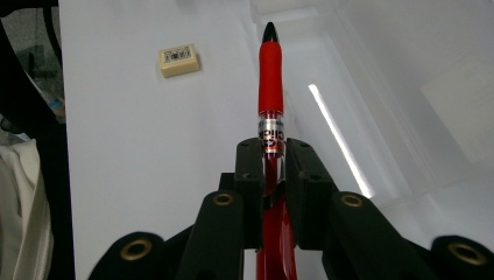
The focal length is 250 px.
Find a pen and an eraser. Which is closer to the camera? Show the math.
Pen: at (276, 268), depth ≈ 7.9 cm
Eraser: at (178, 62), depth ≈ 21.8 cm
Comparison: 7.9 < 21.8
Answer: pen
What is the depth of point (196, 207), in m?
0.17
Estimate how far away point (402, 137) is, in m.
0.19
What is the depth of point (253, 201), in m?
0.07
